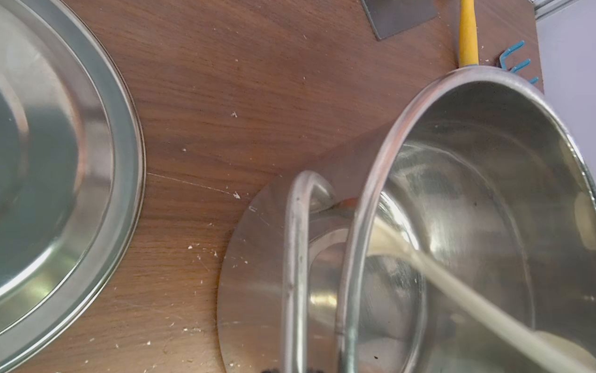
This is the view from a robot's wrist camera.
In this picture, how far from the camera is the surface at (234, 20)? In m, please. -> 0.303 m.
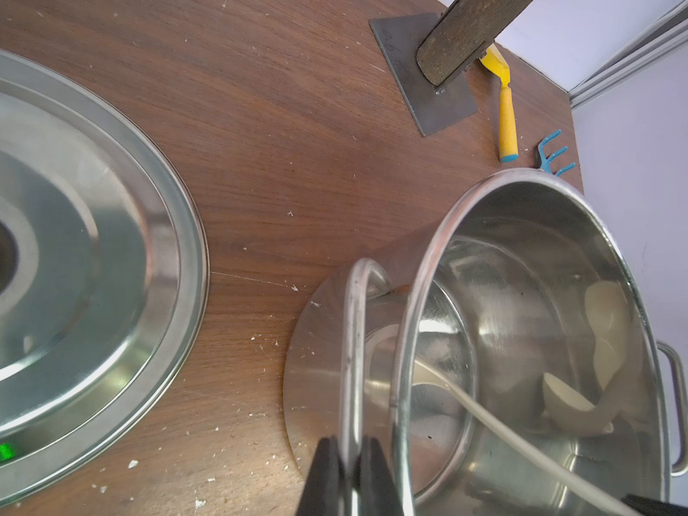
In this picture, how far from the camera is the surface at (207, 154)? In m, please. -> 0.259 m.
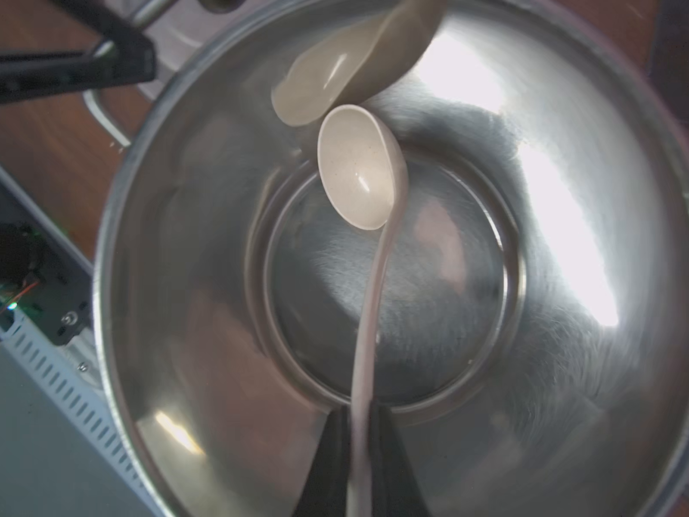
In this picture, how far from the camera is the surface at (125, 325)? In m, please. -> 0.139 m.
